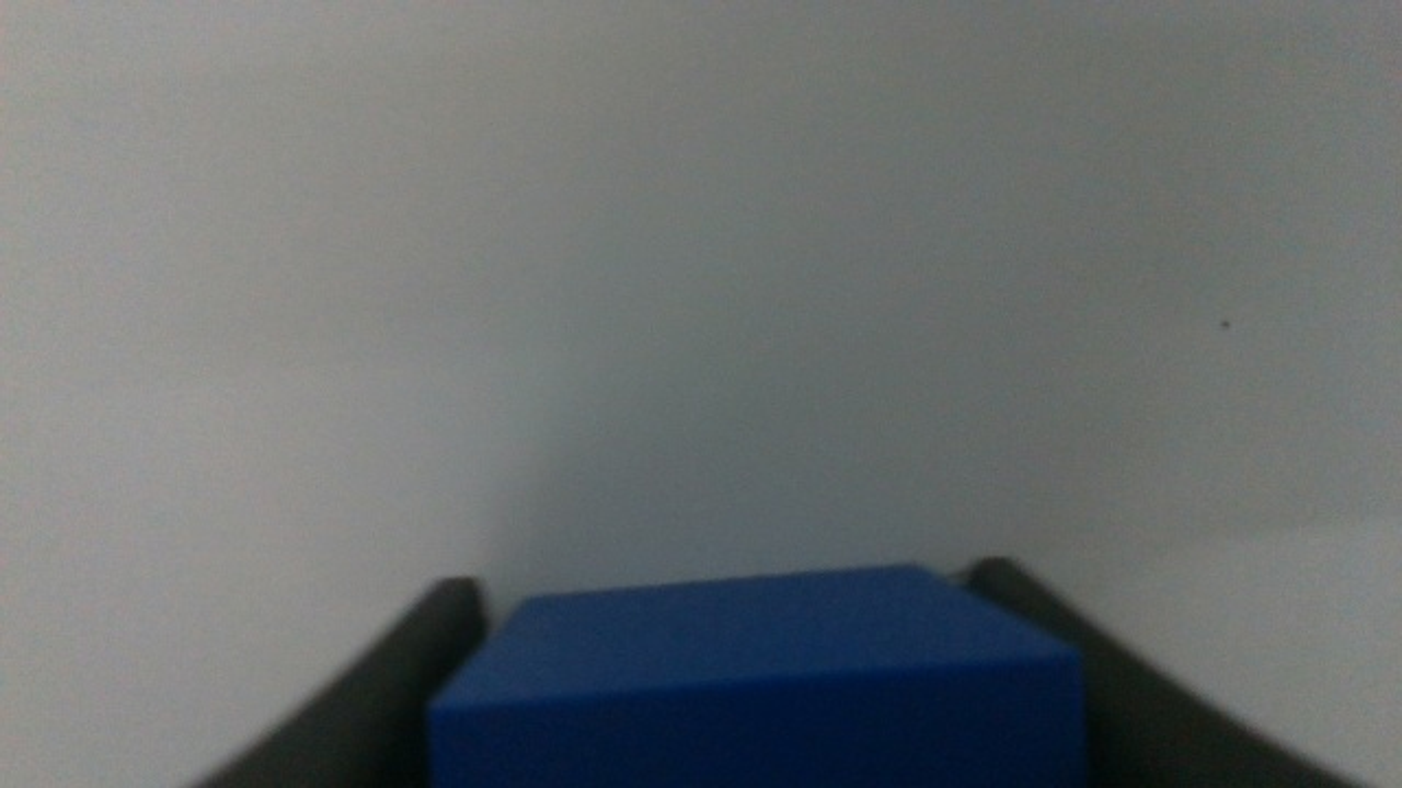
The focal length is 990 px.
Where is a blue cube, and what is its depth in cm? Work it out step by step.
Position in the image: (848, 677)
Endpoints: (454, 677), (1081, 677)
Size in pixels = 1081 - 454 = 627 px
Actual size ≈ 5.9 cm
Distance = focal length · actual size / size in pixels = 990 · 5.9 / 627 = 9.3 cm
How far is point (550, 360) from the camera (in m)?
0.137
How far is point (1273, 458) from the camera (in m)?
0.139
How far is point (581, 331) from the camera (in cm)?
13.7
